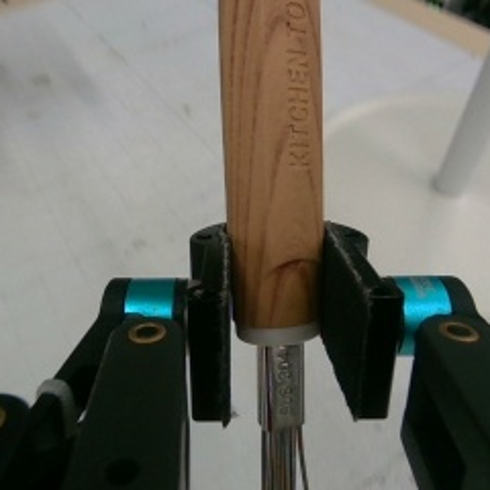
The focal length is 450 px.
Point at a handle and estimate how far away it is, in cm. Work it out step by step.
Pixel: (268, 29)
Edge pixels: (225, 173), (321, 170)
Span in the image = √((321 − 225)² + (173 − 170)²) = 96 px
Physical span ≈ 2.0 cm
Depth = focal length × physical span / span in the image = 450 × 2.0 / 96 = 9.4 cm
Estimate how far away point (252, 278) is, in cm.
9.6
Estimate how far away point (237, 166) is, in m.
0.094
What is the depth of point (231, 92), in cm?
9.2
